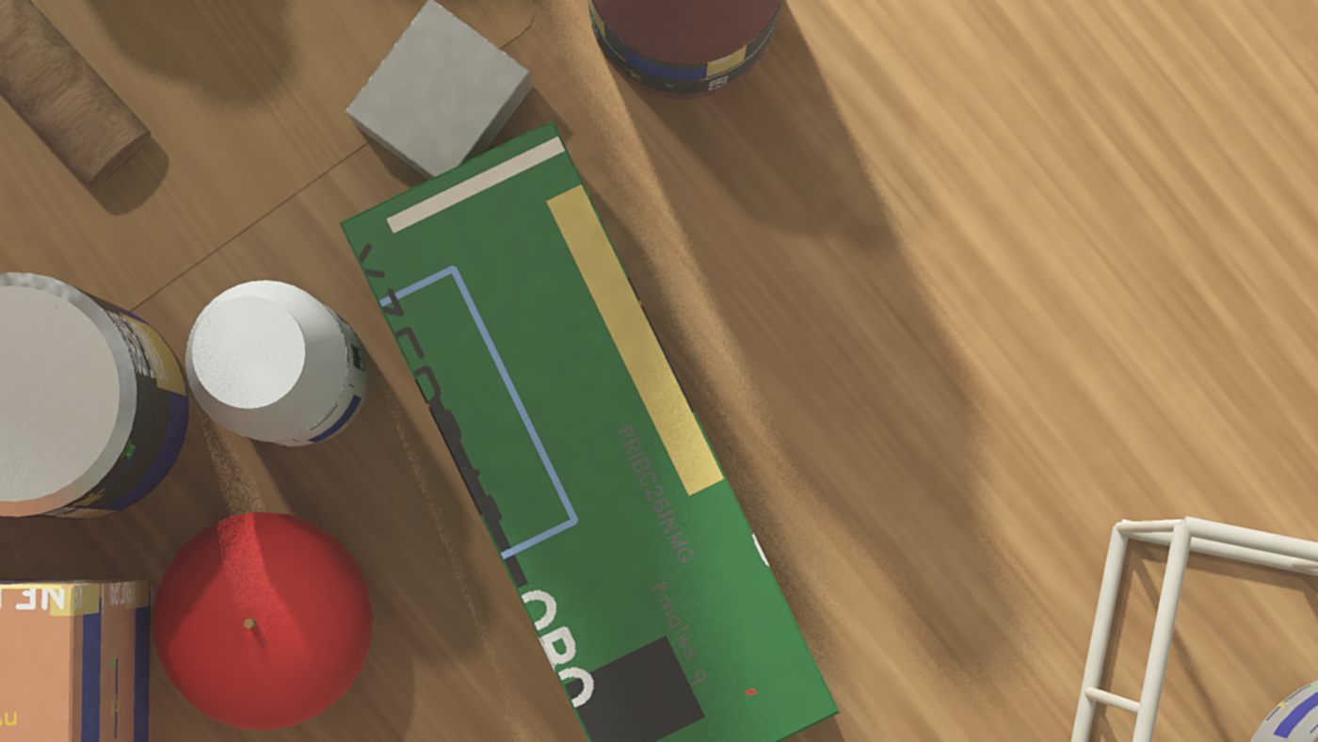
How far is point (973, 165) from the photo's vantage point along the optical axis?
1.125 metres

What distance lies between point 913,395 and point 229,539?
0.693 feet

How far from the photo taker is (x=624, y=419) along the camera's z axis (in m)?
1.049

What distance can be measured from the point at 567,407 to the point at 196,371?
4.56 inches

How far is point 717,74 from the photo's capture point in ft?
3.540

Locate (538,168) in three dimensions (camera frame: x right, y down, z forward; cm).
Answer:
(-3.4, -5.8, 105.2)

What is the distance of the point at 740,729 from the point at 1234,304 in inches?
8.22

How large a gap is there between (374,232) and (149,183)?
0.105 meters

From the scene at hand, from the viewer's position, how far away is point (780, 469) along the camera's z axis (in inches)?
44.11

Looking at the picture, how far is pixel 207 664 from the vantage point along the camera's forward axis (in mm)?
1063

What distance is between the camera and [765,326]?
1.122 m

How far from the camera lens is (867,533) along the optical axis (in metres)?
1.119

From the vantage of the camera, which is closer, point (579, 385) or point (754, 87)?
point (579, 385)

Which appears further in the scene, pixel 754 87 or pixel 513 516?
pixel 754 87

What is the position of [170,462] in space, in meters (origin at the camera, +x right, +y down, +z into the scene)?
(-0.146, 0.027, 1.106)

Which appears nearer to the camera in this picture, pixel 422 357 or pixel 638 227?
pixel 422 357

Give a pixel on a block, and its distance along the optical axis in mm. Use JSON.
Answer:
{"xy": [440, 93], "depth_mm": 1090}

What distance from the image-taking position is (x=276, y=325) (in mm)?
987
